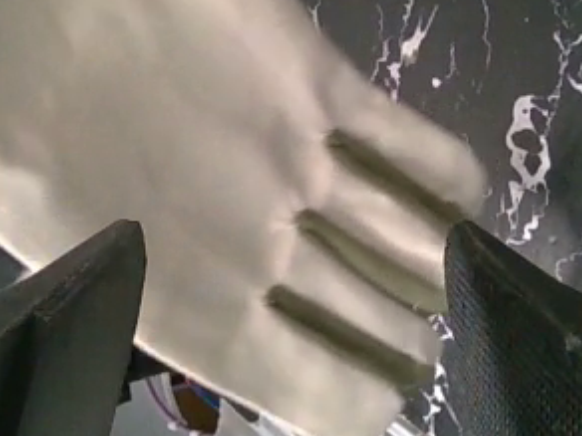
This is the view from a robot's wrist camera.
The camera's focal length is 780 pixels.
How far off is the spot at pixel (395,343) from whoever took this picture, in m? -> 0.308
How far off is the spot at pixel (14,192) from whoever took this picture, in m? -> 0.233
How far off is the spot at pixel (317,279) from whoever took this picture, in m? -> 0.298
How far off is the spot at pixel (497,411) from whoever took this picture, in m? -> 0.111
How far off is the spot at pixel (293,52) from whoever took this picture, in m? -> 0.267
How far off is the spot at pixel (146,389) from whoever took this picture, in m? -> 0.742
